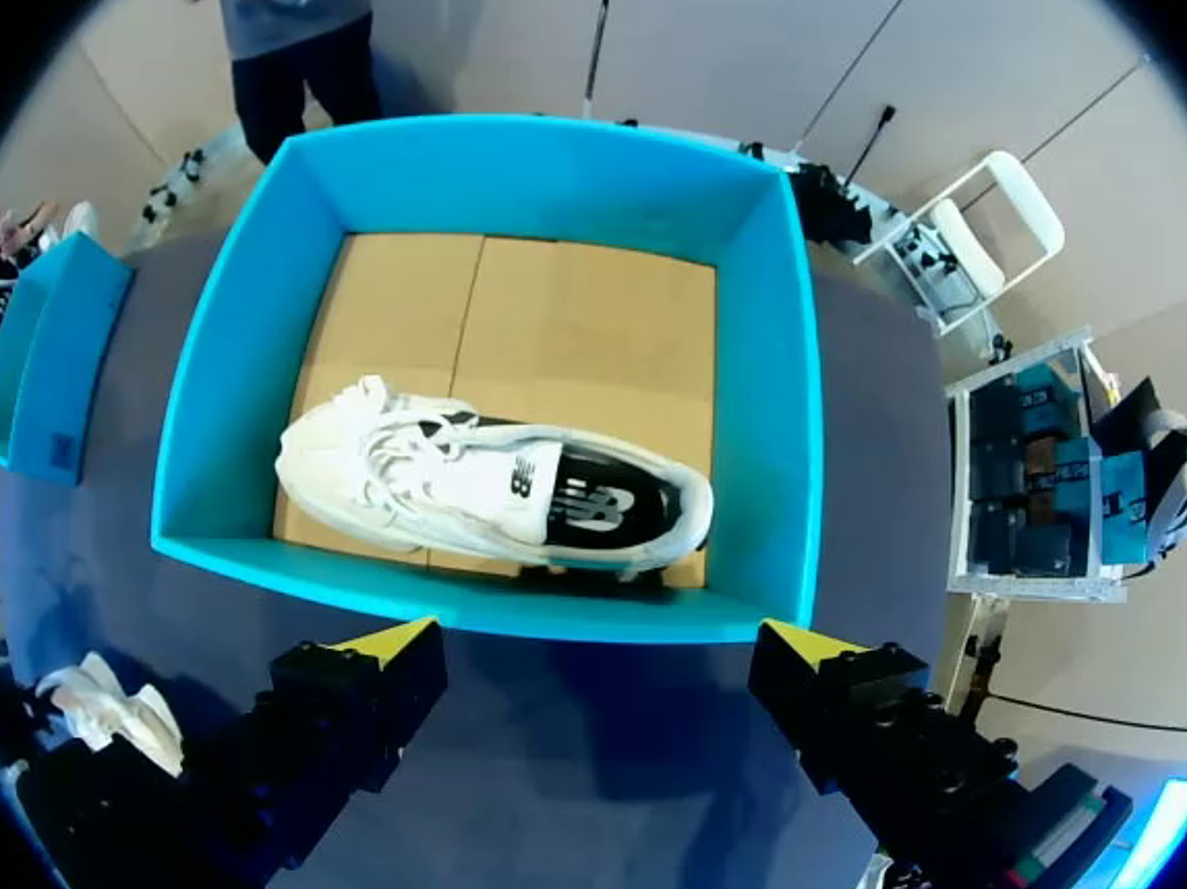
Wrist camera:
If this photo were rotated 90 degrees counterclockwise, would the shoebox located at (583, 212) be below or above the shoe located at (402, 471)?
above

To set a cup down as far from the shoe as possible, which side of the image should it go on, left or right?
right

